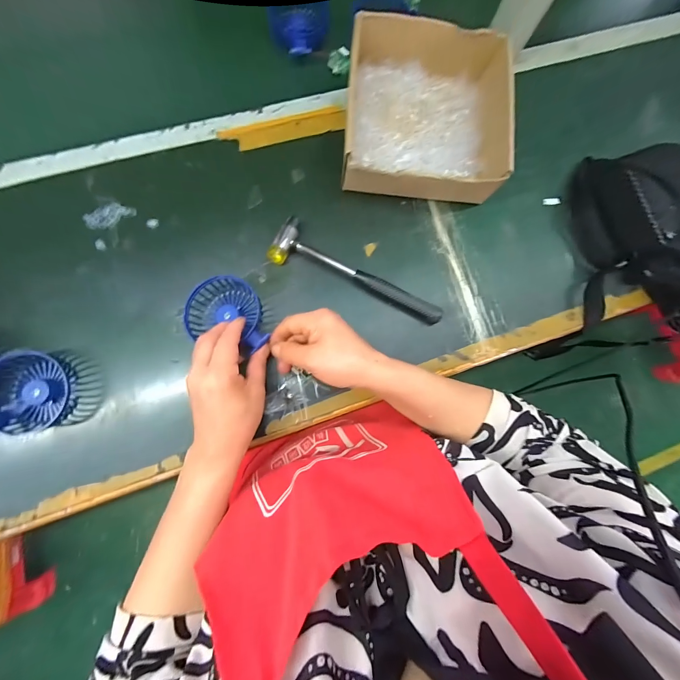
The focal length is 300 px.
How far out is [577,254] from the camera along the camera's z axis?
0.43 meters

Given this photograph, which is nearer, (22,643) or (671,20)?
(671,20)

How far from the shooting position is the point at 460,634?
0.18 meters

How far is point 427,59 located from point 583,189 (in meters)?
0.28

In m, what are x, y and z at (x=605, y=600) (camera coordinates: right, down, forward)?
(0.148, 0.144, 0.169)

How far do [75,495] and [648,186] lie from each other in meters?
0.79

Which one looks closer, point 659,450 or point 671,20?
point 671,20

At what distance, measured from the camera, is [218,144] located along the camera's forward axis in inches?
15.85

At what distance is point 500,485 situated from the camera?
24.9 cm

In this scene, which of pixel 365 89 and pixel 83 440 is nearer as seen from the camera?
pixel 83 440

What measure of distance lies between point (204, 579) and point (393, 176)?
0.44 metres

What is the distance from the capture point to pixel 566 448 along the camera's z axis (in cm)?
28.6

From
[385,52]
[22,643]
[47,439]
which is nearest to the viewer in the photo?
[47,439]

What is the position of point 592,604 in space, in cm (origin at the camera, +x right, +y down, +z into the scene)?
(14.3, 14.9, 17.2)

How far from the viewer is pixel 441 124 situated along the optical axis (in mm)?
422

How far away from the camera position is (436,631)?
7.32 inches

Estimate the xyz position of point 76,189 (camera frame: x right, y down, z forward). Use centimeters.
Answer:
(-32.4, -18.6, 36.9)

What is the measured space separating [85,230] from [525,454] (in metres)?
0.56

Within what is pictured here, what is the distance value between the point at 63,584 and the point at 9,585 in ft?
0.57

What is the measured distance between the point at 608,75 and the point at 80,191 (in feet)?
2.51

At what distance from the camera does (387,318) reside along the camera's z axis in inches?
16.07

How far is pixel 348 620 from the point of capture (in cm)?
20.5

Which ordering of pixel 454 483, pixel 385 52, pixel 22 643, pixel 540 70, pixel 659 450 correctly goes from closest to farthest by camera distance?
pixel 454 483
pixel 385 52
pixel 540 70
pixel 22 643
pixel 659 450
